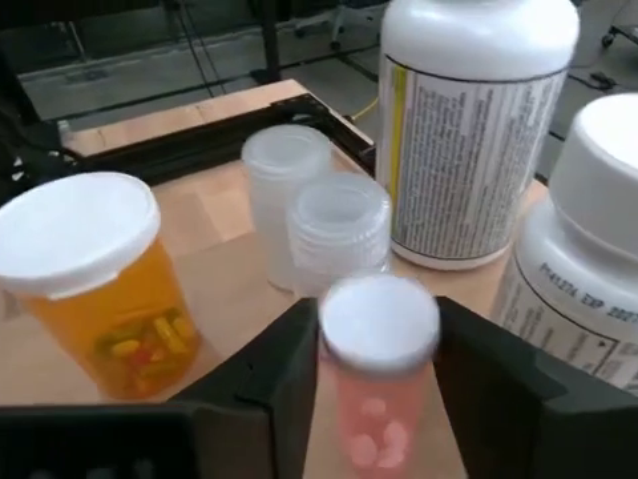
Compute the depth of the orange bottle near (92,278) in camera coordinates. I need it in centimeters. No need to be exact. Around 11 cm
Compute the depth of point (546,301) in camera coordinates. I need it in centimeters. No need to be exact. Around 10 cm
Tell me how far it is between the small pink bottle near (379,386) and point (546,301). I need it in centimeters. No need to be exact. Around 5 cm
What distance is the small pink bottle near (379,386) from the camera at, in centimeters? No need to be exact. Around 9 cm
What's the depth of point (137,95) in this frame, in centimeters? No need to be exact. Around 262 cm
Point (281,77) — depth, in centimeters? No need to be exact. Around 255 cm
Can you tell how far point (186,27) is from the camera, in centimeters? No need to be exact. Around 317 cm
